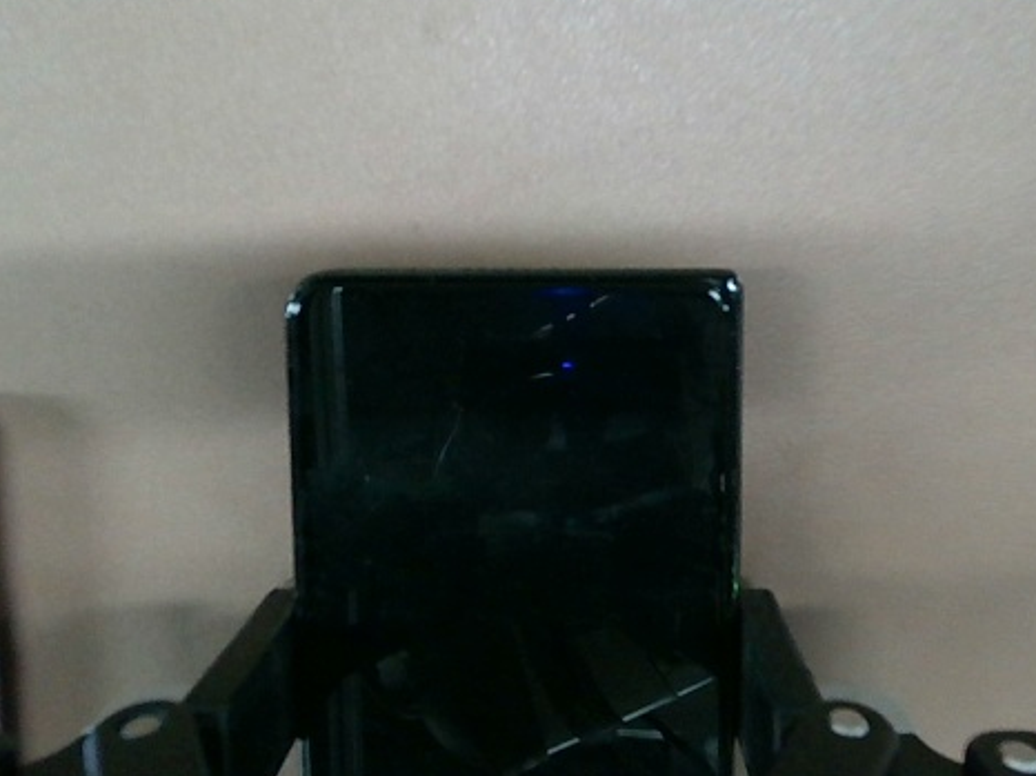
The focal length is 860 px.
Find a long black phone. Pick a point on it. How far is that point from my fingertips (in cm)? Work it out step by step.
Where the fingertips would meet: pixel (519, 622), depth ~ 16.4 cm
Long black phone: pixel (514, 441), depth ~ 13.1 cm
Forward = object depth - fingertip depth = 13.1 - 16.4 = -3.3 cm
Right of the fingertips ~ 0.1 cm
Down from the fingertips ~ -4.0 cm
Straight-line distance = sqrt(forward**2 + right**2 + down**2) = sqrt((-3.3)**2 + 0.1**2 + (-4.0)**2) = 5.2 cm
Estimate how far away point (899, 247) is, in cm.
14.4
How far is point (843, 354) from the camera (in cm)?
14.7
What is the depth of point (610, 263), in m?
0.144
